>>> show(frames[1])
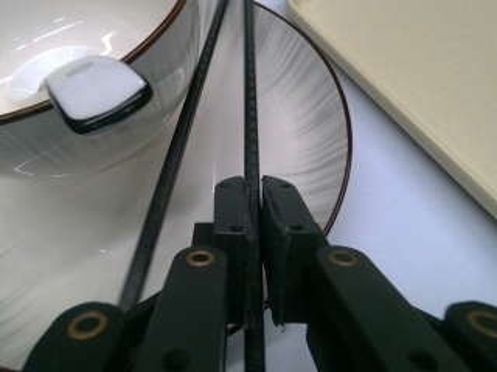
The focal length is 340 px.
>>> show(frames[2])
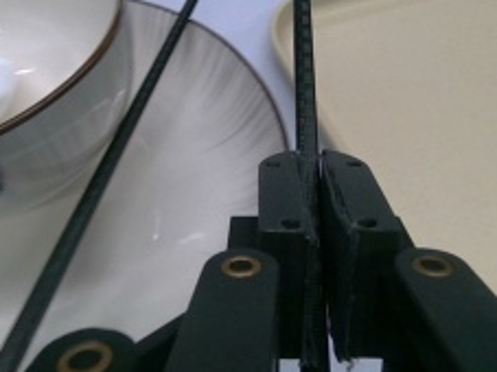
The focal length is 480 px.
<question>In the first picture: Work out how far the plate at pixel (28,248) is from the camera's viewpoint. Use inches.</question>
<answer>Along the camera's viewing axis, the plate at pixel (28,248) is 5.2 inches out.</answer>
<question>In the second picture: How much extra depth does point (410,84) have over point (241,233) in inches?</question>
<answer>The depth gap between point (241,233) and the farther point (410,84) is 5.2 inches.</answer>
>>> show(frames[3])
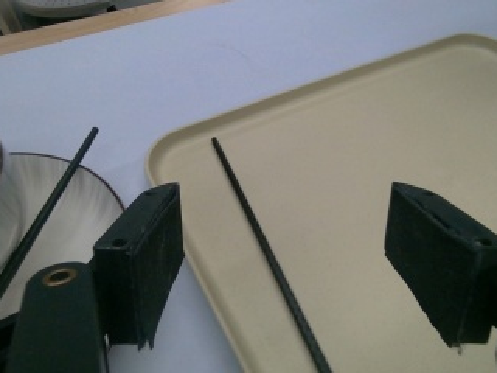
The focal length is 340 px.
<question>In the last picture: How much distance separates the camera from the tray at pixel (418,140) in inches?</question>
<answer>The tray at pixel (418,140) appears at a camera distance of 10.5 inches.</answer>
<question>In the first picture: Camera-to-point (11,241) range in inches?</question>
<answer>Point (11,241) appears at a camera distance of 5.2 inches.</answer>
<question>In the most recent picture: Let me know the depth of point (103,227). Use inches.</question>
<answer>Point (103,227) appears at a camera distance of 7.9 inches.</answer>
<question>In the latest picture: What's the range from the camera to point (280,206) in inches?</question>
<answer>The camera depth at point (280,206) is 8.9 inches.</answer>
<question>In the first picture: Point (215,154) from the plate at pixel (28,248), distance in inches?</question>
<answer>The real-world distance between point (215,154) and the plate at pixel (28,248) is approximately 3.5 inches.</answer>
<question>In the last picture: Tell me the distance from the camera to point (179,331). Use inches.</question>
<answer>Relative to the camera, point (179,331) sits at a depth of 6.9 inches.</answer>
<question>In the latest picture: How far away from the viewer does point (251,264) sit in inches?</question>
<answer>The distance between the camera and point (251,264) comes out to 7.8 inches.</answer>
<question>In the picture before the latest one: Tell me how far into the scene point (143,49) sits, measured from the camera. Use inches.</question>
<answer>Point (143,49) lies at roughly 8.1 inches from the camera.</answer>
